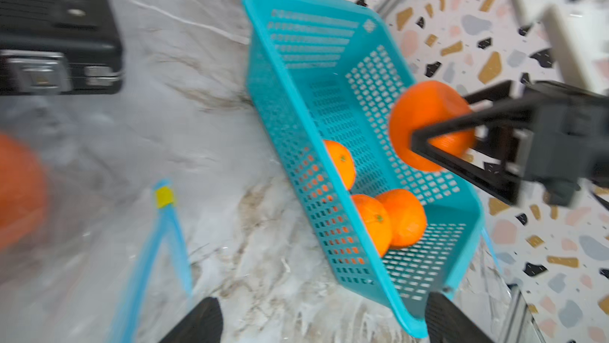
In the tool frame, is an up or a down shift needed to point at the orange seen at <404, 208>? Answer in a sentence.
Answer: For pointing at the orange seen at <404, 208>, the required vertical shift in the gripper's own frame is down.
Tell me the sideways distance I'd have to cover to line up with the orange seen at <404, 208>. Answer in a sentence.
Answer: Compared with the fingertips, the orange seen at <404, 208> sits off to the side by 10.0 cm right.
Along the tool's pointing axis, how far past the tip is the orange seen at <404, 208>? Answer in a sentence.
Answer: The gripper's remaining advance to be level with the orange seen at <404, 208> is 19.6 cm.
